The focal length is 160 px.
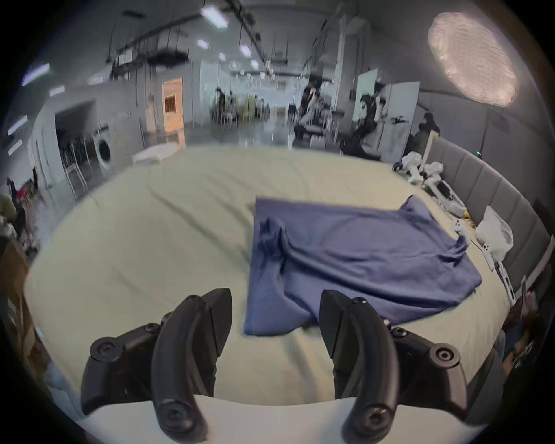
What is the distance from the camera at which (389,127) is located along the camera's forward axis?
2.373 m

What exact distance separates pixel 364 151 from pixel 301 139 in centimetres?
181.2

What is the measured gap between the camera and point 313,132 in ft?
11.007

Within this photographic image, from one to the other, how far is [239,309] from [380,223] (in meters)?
0.374

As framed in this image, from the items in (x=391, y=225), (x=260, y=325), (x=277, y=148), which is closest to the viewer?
(x=260, y=325)

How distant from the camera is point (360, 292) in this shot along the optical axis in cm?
20.8

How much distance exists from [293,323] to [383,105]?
287.6 cm

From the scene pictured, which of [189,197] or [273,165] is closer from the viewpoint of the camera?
[189,197]

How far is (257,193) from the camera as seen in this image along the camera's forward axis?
418mm

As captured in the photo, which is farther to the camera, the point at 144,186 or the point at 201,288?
the point at 144,186

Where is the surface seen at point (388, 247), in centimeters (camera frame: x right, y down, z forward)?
(23.6, 5.4, 29.7)

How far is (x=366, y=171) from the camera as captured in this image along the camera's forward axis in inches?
27.21

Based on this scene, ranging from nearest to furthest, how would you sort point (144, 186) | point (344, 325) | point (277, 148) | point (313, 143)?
point (344, 325), point (144, 186), point (277, 148), point (313, 143)

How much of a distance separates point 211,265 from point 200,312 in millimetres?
178

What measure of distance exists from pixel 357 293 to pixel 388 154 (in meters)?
3.395

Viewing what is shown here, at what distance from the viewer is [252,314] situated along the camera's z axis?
7.11 inches

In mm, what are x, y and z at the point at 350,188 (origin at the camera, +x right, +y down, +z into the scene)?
(240, -112, 501)

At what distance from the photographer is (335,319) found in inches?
3.19

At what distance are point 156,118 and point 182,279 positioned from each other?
7.835 meters

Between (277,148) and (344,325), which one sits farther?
(277,148)

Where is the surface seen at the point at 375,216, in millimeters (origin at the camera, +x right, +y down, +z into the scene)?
(261, -17, 387)

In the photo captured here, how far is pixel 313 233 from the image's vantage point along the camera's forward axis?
0.310 m

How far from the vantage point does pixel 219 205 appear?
365 mm
